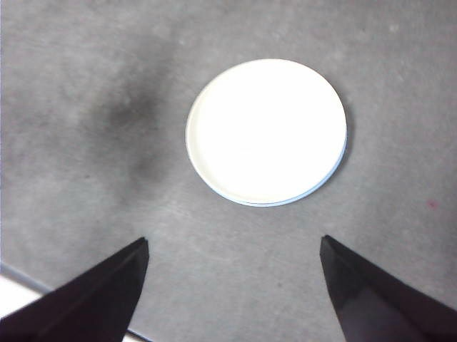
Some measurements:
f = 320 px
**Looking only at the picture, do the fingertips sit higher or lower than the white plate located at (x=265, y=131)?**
Lower.

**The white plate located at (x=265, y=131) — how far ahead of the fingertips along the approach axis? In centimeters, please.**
32 cm.

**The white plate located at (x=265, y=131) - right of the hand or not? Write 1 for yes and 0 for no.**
1

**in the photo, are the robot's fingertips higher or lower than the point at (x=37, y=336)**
Higher.

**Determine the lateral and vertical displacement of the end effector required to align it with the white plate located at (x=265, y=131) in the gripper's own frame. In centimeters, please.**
Right: 4 cm, then down: 4 cm.

